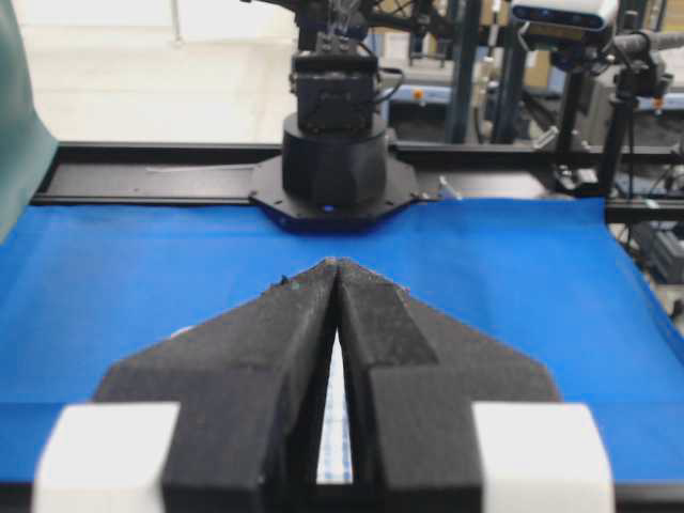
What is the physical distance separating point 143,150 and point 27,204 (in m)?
0.19

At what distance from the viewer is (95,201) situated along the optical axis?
81.4cm

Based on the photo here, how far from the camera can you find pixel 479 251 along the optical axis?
28.68 inches

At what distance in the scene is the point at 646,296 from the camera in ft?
2.17

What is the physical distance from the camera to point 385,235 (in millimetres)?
754

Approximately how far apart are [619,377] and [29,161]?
0.80 m

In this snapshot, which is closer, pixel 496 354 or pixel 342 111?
pixel 496 354

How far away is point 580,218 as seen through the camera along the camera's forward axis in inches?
31.16

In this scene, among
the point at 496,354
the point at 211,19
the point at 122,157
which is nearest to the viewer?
the point at 496,354

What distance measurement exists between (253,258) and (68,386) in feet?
2.04

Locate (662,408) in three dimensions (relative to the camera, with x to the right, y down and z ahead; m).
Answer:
(0.043, 0.020, 0.088)

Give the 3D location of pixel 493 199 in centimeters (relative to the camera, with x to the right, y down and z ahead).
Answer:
(19.3, -6.3, 80.5)

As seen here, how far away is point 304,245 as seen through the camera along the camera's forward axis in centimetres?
73.4

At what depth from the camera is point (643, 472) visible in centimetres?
8.6

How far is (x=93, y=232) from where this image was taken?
75.3 cm

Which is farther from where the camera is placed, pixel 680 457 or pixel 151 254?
pixel 151 254

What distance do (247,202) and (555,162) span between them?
1.428 ft

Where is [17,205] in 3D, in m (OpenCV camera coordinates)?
(-0.347, -0.052, 0.753)

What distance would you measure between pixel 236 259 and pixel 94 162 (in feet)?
1.09

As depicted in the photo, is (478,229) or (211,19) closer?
(478,229)

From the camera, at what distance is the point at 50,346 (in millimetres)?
101

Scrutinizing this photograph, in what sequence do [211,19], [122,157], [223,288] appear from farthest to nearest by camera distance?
[211,19]
[122,157]
[223,288]
